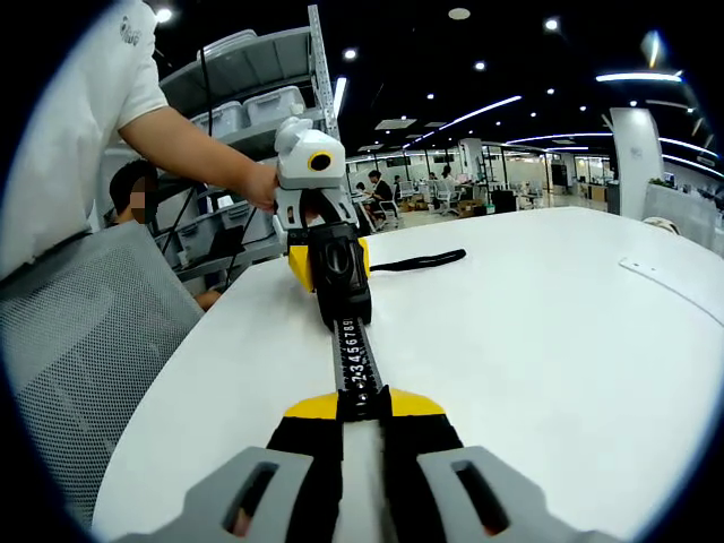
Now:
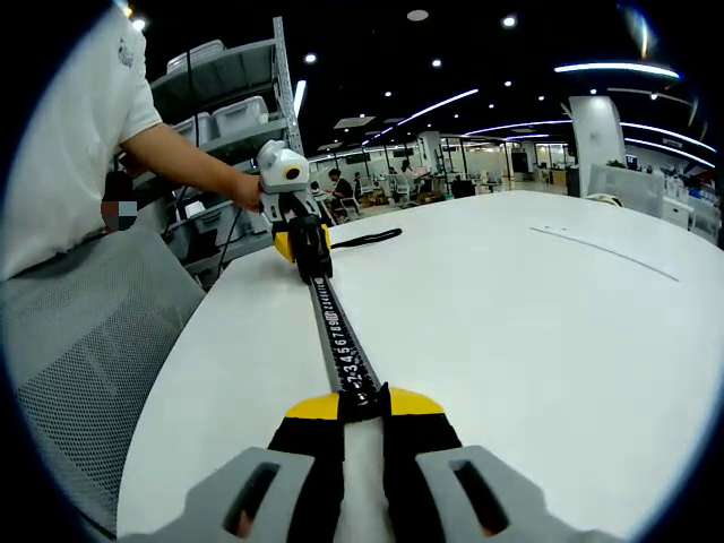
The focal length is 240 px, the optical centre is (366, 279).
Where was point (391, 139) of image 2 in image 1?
[433, 144]
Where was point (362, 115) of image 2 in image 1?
[404, 118]
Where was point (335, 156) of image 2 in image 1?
[375, 158]
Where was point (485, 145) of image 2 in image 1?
[525, 155]
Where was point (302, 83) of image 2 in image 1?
[342, 80]
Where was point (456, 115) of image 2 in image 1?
[498, 123]
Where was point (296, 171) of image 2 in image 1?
[326, 159]
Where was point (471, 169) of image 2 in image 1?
[511, 179]
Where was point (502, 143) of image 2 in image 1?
[543, 153]
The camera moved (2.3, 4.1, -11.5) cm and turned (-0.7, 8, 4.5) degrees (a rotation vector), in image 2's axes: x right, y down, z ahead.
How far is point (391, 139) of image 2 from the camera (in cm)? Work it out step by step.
Same point in image 1: (433, 144)
Lens distortion: too large to triangulate
Depth by eye ~ 559.4 cm
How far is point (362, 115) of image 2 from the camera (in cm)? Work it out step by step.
Same point in image 1: (404, 118)
Lens distortion: too large to triangulate
Depth by eye ~ 473.2 cm
